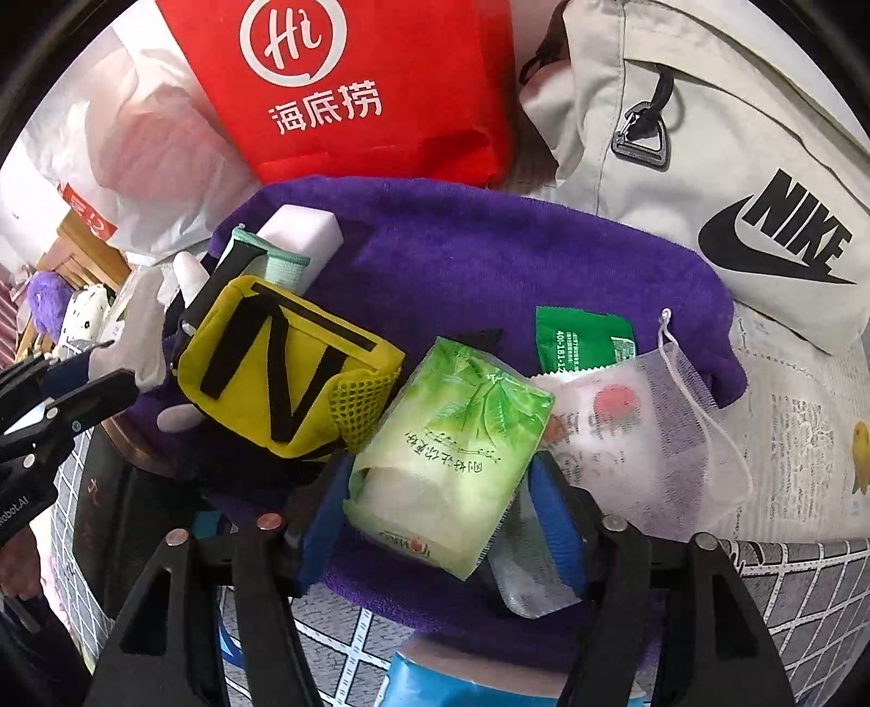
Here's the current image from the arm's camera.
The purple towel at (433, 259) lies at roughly 0.198 m from the camera.
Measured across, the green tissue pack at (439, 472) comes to 0.054 m.
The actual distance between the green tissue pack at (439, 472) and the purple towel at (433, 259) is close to 0.135 m.
